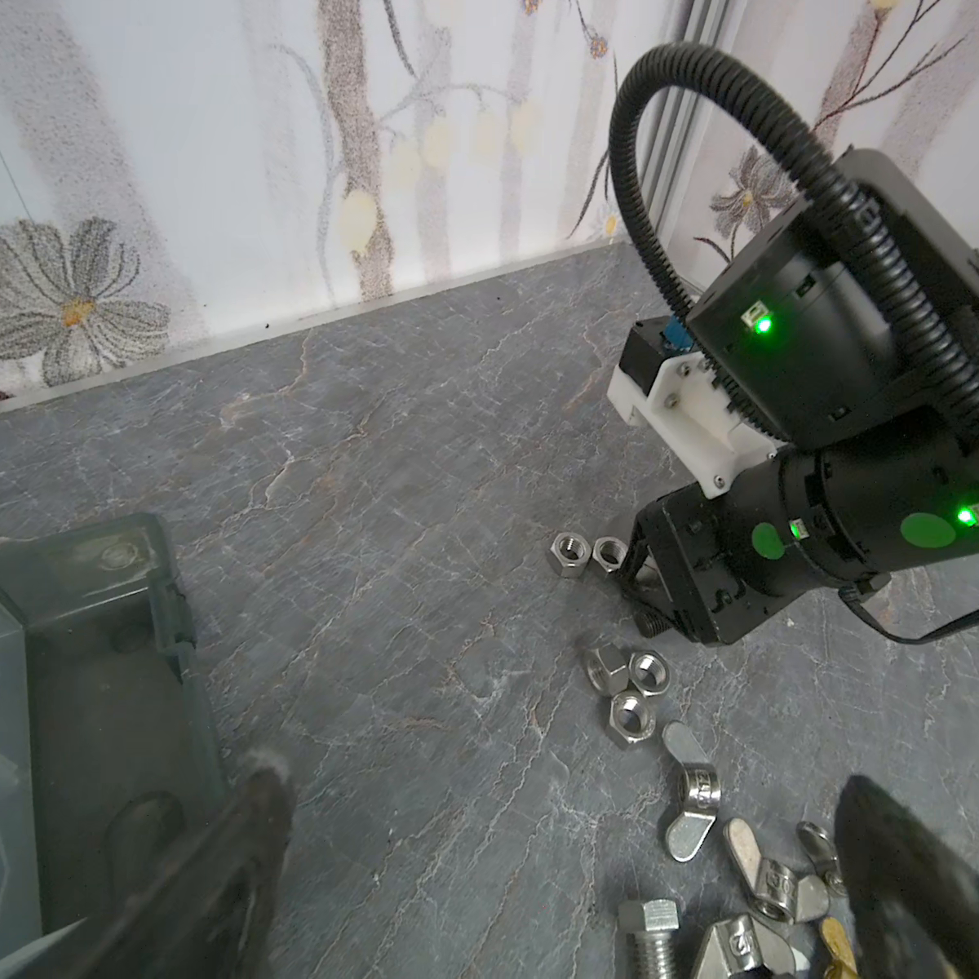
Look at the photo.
Laterally, the dark grey organizer box at pixel (84, 613) lies away from the gripper tips by 22.1 cm to the left.
The z-distance from the camera to the dark grey organizer box at pixel (84, 613) is 25.5 cm.
